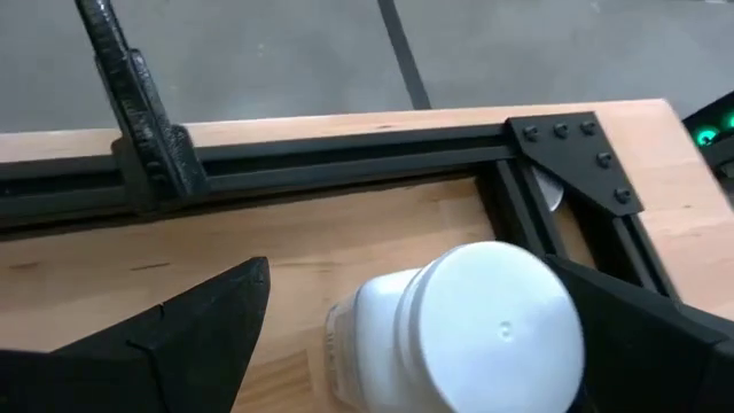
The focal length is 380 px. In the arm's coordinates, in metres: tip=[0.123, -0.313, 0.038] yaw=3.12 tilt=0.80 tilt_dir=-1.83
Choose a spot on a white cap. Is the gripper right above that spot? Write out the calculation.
White cap: pixel (496, 339)
Spot straight below the gripper: (411, 271)
Gap right in the picture ≈ 0.007 m
Gap up in the picture ≈ -0.021 m
Picture right, in the arm's axes = (cos(yaw), sin(yaw)) = (cos(3.12), sin(3.12)) = (-1.000, 0.022)
Picture up, in the arm's axes = (-sin(yaw), cos(yaw)) = (-0.022, -1.000)
Move = gap right * picture right + gap up * picture up = 0.007 * (-1.000, 0.022) + (-0.021) * (-0.022, -1.000) = (-0.007, 0.021) m
New position = tip + move = (0.123, -0.313) + (-0.007, 0.021) = (0.116, -0.292) m
Distance to move = sqrt((-0.007)^2 + 0.021^2) = 0.022 m
Lined up (within 0.02 m)? 0.022 >= 0.02, so no
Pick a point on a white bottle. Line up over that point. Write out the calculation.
White bottle: pixel (454, 339)
Spot straight below the gripper: (411, 271)
Gap right in the picture ≈ -0.002 m
Gap up in the picture ≈ -0.021 m
Picture right, in the arm's axes = (cos(yaw), sin(yaw)) = (cos(3.12), sin(3.12)) = (-1.000, 0.022)
Picture up, in the arm's axes = (-sin(yaw), cos(yaw)) = (-0.022, -1.000)
Move = gap right * picture right + gap up * picture up = -0.002 * (-1.000, 0.022) + (-0.021) * (-0.022, -1.000) = (0.002, 0.021) m
New position = tip + move = (0.123, -0.313) + (0.002, 0.021) = (0.125, -0.292) m
Distance to move = sqrt(0.002^2 + 0.021^2) = 0.021 m
Lined up to begin with (within 0.02 m)? 0.021 >= 0.02, so no
